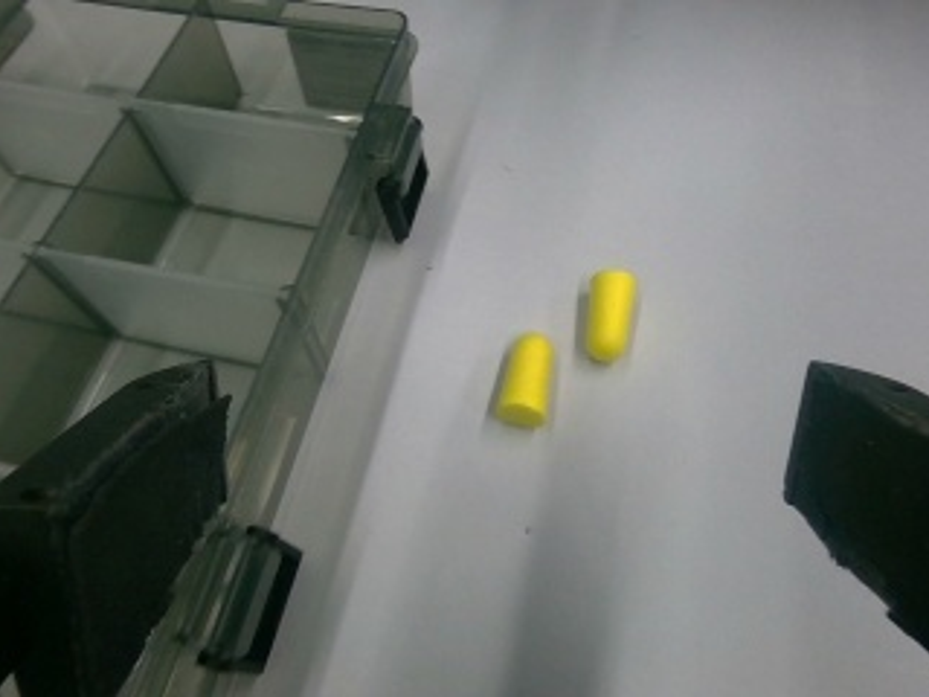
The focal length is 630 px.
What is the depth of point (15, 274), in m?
0.16
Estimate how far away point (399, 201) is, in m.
0.17
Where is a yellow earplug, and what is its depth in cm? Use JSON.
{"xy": [524, 396], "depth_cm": 15.6}
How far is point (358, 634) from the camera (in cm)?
14.4
